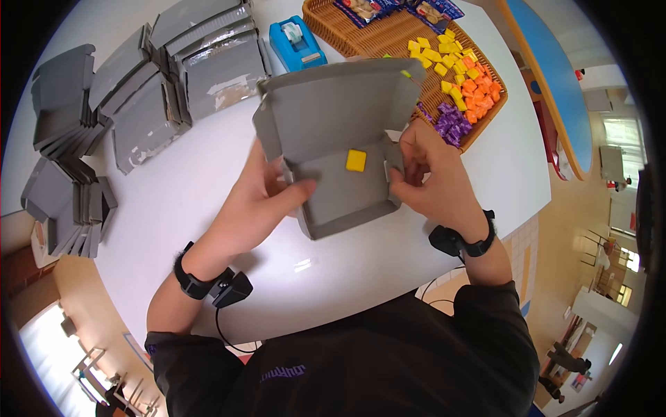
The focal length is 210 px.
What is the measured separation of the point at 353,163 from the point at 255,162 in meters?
0.11

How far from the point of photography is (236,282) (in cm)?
24.7

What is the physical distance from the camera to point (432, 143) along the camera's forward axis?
0.18 metres

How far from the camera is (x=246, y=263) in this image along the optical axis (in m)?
0.30

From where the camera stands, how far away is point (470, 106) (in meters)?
0.27

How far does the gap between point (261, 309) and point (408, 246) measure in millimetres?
256

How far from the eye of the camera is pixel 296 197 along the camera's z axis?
20.3 centimetres

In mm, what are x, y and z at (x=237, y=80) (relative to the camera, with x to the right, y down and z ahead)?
(-121, -186, 229)

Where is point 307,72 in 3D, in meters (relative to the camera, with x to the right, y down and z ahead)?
(-0.013, -0.093, 0.115)

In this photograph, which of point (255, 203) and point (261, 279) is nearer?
point (255, 203)

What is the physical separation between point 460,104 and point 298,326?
46.1 centimetres

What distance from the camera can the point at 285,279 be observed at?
31.2 centimetres

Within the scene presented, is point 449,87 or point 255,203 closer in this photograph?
point 255,203

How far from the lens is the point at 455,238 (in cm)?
26.4

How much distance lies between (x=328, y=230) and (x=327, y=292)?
0.12 metres

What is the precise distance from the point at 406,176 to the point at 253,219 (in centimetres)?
18.8

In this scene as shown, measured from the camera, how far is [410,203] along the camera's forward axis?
0.750 feet

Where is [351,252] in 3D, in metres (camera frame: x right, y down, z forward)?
(0.036, 0.051, 0.310)

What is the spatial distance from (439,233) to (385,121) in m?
0.17

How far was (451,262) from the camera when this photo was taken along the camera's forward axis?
1.078ft

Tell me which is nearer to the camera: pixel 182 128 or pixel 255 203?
pixel 255 203
